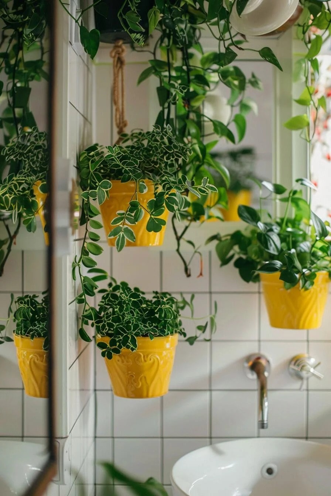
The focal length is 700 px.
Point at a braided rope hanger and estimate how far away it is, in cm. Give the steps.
Pixel: (119, 87)
Endpoints: (118, 40), (120, 143)
Span in pixels = sqrt((120 - 118)**2 + (143 - 40)**2) = 103 px
Physical span ~ 21.8 cm
Depth = focal length * physical span / span in pixels = 700 * 21.8 / 103 = 148.2 cm
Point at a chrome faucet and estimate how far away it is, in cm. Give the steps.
Pixel: (261, 374)
Endpoints: (255, 353), (265, 428)
Span in pixels = sqrt((265 - 255)**2 + (428 - 353)**2) = 76 px
Physical span ~ 16.7 cm
Depth = focal length * physical span / span in pixels = 700 * 16.7 / 76 = 153.8 cm
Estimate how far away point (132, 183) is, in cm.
134.2
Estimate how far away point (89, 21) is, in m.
1.37
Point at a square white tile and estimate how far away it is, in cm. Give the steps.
Pixel: (231, 364)
Endpoints: (228, 389), (234, 341)
Span in pixels = sqrt((234 - 228)**2 + (389 - 341)**2) = 48 px
Physical span ~ 10.7 cm
Depth = focal length * physical span / span in pixels = 700 * 10.7 / 48 = 156.0 cm
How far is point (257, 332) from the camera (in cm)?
158.3
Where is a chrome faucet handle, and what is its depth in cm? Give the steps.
Pixel: (304, 367)
Endpoints: (290, 362), (323, 375)
Span in pixels = sqrt((323 - 290)**2 + (375 - 362)**2) = 35 px
Physical span ~ 8.0 cm
Depth = focal length * physical span / span in pixels = 700 * 8.0 / 35 = 160.0 cm
